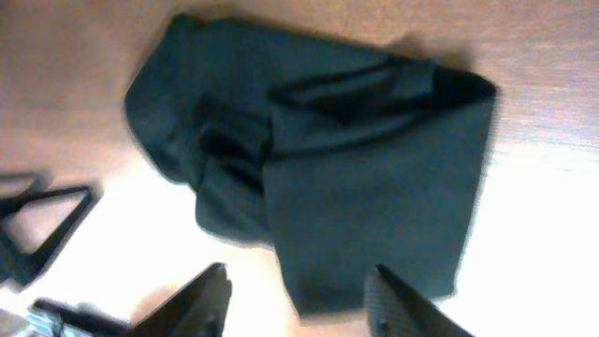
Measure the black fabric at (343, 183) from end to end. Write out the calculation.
Physical span ~ 30.6 cm
Endpoints: (138, 138), (471, 211)
Apparent span = sqrt((471 - 138)**2 + (211 - 138)**2) = 341 px
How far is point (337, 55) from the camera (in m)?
0.232
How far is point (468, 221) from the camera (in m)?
0.224
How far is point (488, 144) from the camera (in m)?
0.203
